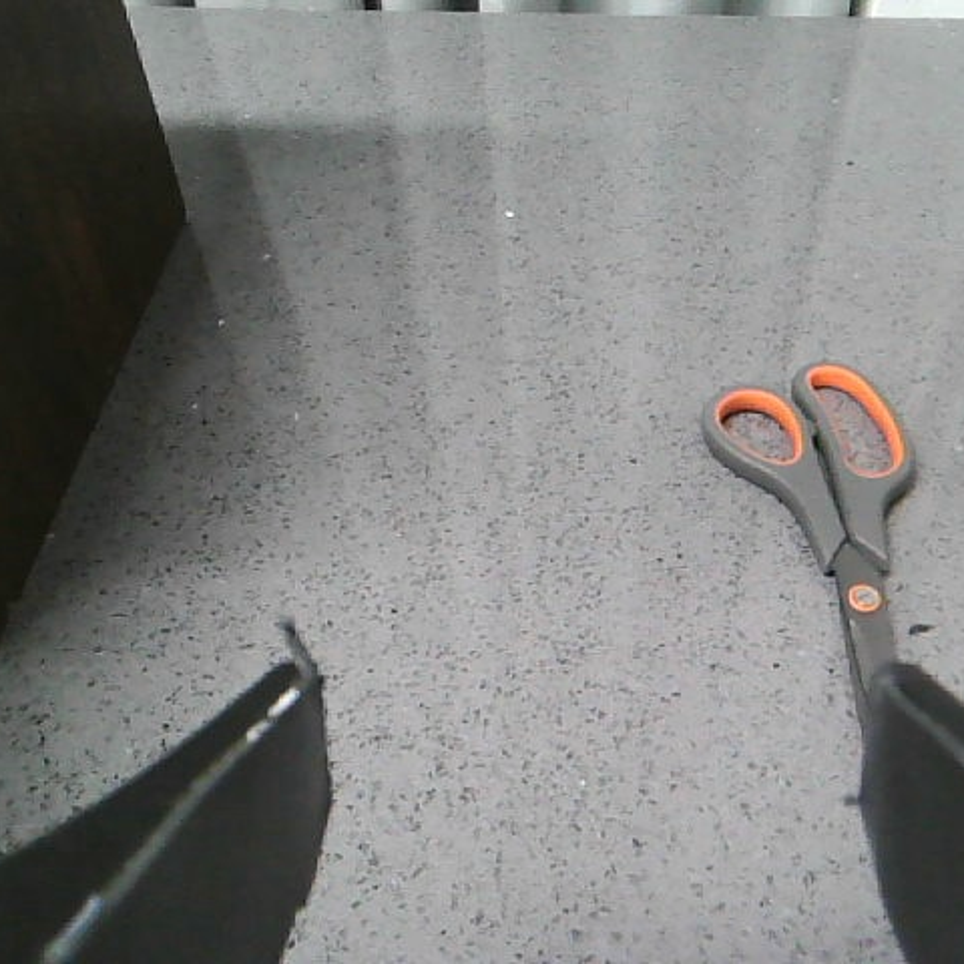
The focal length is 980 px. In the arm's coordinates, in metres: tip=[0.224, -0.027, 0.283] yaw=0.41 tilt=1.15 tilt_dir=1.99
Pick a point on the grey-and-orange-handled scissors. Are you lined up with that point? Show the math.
Grey-and-orange-handled scissors: pixel (838, 501)
Spot straight below the gripper: below the image
Offset right in the image ≈ 0.082 m
Offset up in the image ≈ 0.184 m
Image right, in the arm's axes = (cos(yaw), sin(yaw)) = (cos(0.41), sin(0.41)) = (0.917, 0.399)
Image up, in the arm's axes = (-sin(yaw), cos(yaw)) = (-0.399, 0.917)
Move = offset right × image right + offset up × image up = 0.082 × (0.917, 0.399) + 0.184 × (-0.399, 0.917) = (0.002, 0.201) m
Target = tip + move = (0.224, -0.027) + (0.002, 0.201) = (0.226, 0.174) m
Distance to move = √(0.002² + 0.201²) = 0.201 m
Lined up (within 0.02 m)? 0.201 ≥ 0.02, so no
